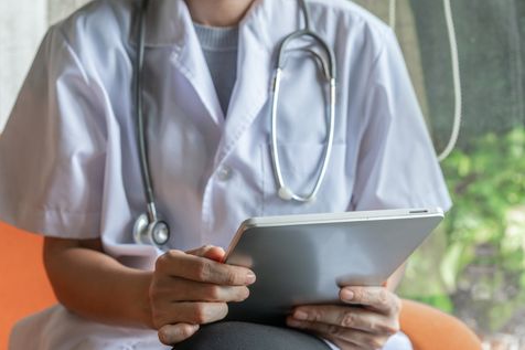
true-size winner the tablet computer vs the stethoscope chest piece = tablet computer
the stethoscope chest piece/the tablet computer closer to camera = tablet computer
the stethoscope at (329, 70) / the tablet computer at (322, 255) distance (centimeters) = 36
